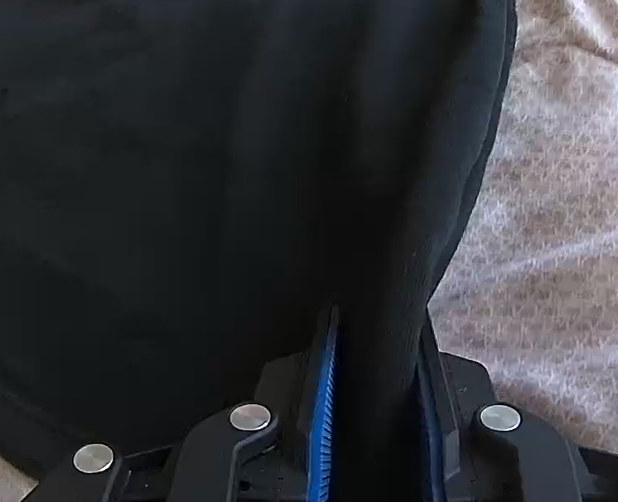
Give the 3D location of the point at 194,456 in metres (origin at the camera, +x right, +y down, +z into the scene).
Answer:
(-0.018, 0.032, 0.073)

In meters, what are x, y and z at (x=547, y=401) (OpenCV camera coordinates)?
(0.056, 0.038, 0.109)

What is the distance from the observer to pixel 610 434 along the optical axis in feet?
0.32

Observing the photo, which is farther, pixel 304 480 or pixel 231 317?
pixel 231 317

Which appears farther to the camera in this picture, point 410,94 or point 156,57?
point 156,57

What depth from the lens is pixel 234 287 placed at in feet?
0.46

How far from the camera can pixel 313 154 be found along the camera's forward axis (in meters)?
0.15

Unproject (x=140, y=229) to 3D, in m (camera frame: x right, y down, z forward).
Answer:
(-0.054, -0.006, 0.157)

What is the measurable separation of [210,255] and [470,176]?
0.08 m

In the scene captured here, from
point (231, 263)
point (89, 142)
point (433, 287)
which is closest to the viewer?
point (433, 287)

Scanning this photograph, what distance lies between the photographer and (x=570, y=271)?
0.402ft

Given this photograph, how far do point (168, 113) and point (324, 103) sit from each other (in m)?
0.06

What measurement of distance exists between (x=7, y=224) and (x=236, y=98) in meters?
0.10

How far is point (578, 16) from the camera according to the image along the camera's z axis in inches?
6.04

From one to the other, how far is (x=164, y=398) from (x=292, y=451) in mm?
68

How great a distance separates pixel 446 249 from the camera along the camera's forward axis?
12.6 cm

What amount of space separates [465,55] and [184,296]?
0.11 meters

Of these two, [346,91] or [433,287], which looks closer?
[433,287]

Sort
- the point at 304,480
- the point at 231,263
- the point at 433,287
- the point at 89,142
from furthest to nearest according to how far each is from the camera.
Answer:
the point at 89,142, the point at 231,263, the point at 433,287, the point at 304,480

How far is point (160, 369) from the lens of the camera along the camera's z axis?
0.14 metres

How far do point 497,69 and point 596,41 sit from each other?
4.5 centimetres

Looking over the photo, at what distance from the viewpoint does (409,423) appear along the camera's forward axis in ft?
0.33

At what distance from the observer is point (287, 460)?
76 millimetres
